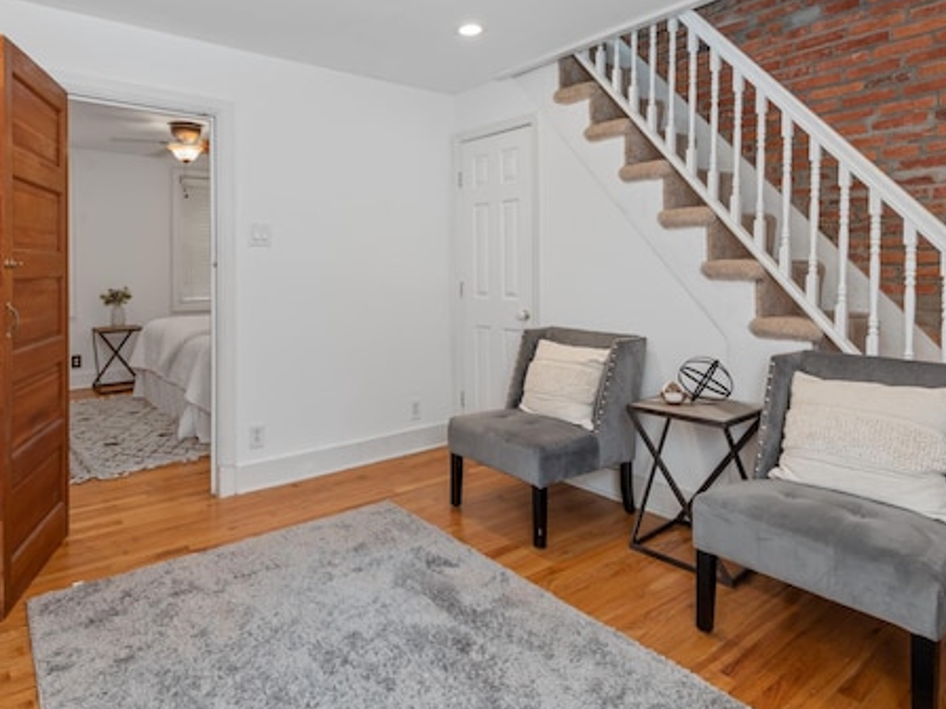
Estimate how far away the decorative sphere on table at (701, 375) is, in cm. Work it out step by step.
Endpoints: (676, 379), (733, 379)
Physical size ≈ 25.5 cm
Apparent size = 733 - 676 = 57 px
Focal length ≈ 620 px
Depth = focal length · physical size / apparent size = 620 · 25.5 / 57 = 277.4 cm
